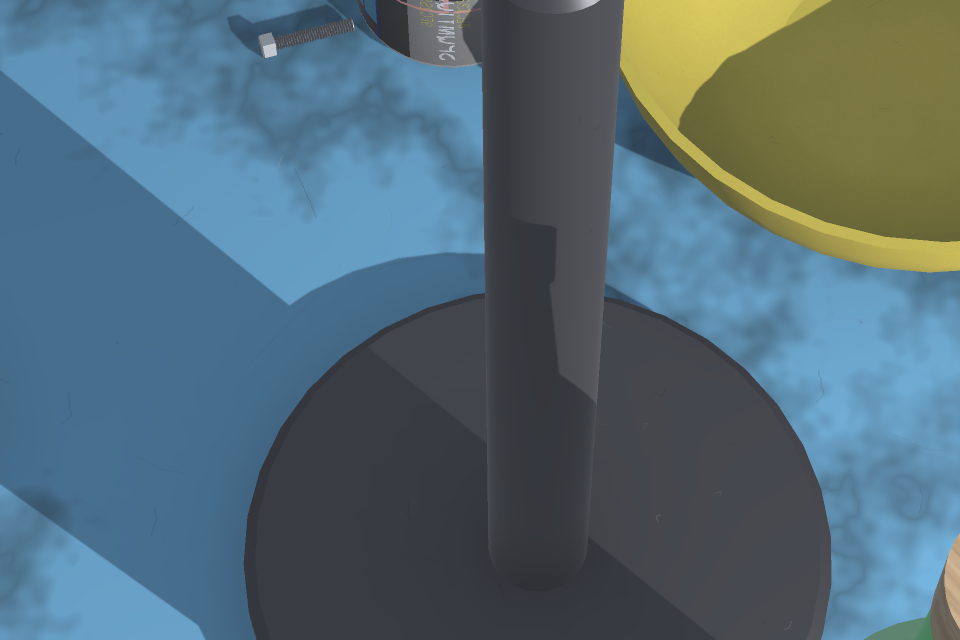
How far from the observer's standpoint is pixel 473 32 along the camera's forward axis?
756 millimetres

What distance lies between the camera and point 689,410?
0.71m

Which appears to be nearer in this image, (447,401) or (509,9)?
(509,9)

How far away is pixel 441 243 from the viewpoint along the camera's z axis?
75.1 centimetres

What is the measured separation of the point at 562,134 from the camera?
1.636ft

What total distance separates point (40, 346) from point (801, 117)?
0.21 meters

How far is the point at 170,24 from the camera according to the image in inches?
30.78

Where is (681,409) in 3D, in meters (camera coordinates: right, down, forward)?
(0.050, 0.022, 0.714)

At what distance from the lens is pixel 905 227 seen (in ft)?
2.43

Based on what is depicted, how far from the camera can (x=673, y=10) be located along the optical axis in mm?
759

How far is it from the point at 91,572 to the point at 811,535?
17.7cm

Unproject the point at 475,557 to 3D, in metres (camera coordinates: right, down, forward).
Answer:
(-0.001, 0.057, 0.697)

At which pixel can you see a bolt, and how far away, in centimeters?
[302, 36], 77.5 centimeters

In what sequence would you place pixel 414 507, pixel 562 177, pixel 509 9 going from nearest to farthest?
pixel 509 9, pixel 562 177, pixel 414 507

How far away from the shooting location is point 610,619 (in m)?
0.69

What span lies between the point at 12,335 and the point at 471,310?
11.9 cm

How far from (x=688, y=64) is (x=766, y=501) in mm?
125

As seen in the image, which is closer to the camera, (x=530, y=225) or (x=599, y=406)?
(x=530, y=225)
